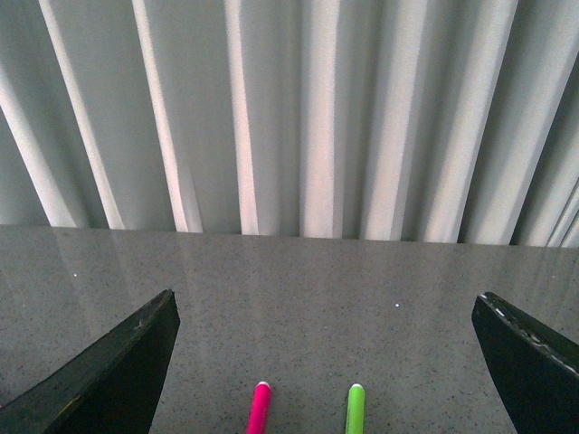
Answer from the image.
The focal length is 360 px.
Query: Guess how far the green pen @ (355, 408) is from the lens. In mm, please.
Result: 348 mm
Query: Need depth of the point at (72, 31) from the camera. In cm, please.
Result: 50.0 cm
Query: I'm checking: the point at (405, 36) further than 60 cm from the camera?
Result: No
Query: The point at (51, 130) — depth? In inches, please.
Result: 24.3 in
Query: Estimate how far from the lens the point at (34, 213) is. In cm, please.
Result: 74.1 cm
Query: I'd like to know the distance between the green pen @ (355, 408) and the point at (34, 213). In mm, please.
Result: 739 mm
